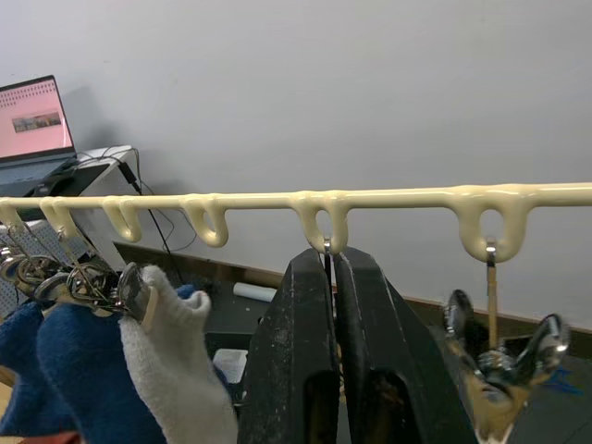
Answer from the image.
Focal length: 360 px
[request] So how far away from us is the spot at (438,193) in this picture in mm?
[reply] 93 millimetres
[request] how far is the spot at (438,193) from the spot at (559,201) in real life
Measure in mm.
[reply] 27 millimetres
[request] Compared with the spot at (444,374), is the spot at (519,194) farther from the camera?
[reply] yep
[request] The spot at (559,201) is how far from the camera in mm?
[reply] 83 millimetres
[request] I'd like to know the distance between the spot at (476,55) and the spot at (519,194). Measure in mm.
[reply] 696 millimetres
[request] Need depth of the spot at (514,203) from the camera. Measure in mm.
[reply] 86 millimetres
